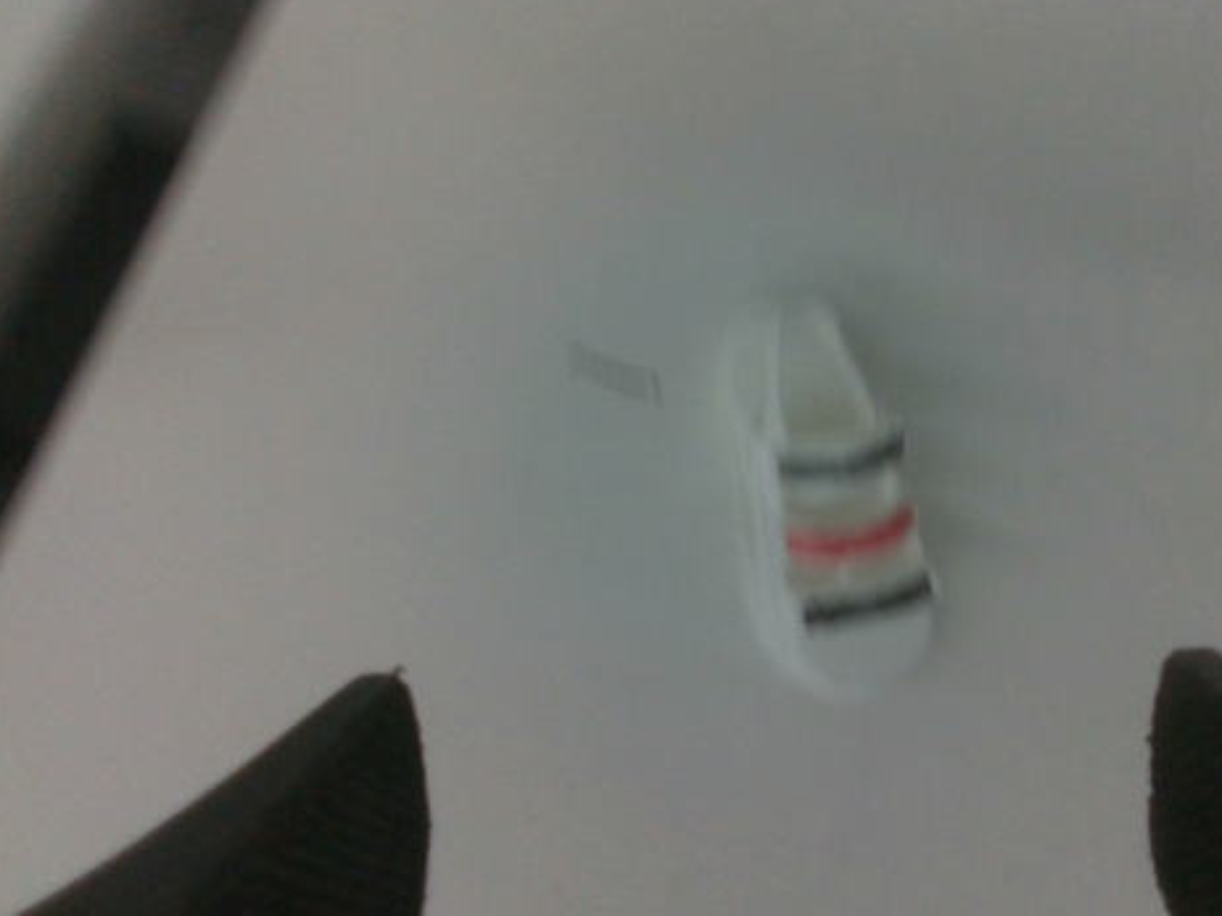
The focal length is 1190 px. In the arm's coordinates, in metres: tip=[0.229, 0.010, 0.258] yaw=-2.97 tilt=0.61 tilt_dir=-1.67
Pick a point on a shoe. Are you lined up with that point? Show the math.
Shoe: at (827, 526)
Going straight down, the gripper lands at: (630, 713)
Gap right in the picture ≈ 0.054 m
Gap up in the picture ≈ 0.049 m
Picture right, in the arm's axes = (cos(yaw), sin(yaw)) = (cos(-2.97), sin(-2.97)) = (-0.985, -0.171)
Picture up, in the arm's axes = (-sin(yaw), cos(yaw)) = (0.171, -0.985)
Move = gap right · picture right + gap up · picture up = 0.054 · (-0.985, -0.171) + 0.049 · (0.171, -0.985) = (-0.045, -0.057) m
New position = tip + move = (0.229, 0.010) + (-0.045, -0.057) = (0.184, -0.047) m
Distance to move = √((-0.045)² + (-0.057)²) = 0.073 m
Lined up (within 0.02 m)? 0.073 ≥ 0.02, so no
